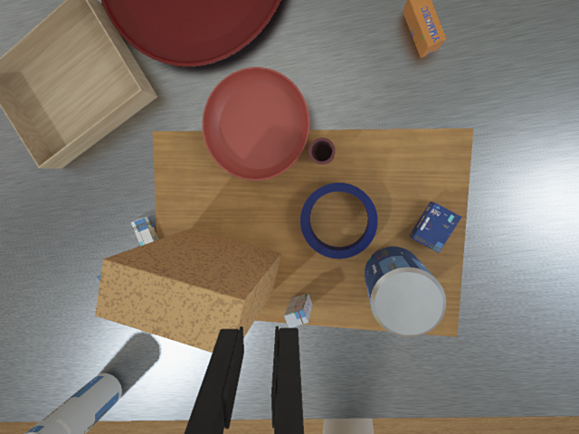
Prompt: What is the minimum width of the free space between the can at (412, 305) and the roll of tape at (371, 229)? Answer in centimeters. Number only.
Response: 1.6

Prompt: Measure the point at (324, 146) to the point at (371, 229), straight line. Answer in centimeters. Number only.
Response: 12.3

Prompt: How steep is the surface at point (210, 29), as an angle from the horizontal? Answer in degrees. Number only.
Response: 0

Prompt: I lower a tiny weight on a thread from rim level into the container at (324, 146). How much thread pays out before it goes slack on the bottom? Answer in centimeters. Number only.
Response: 4.3

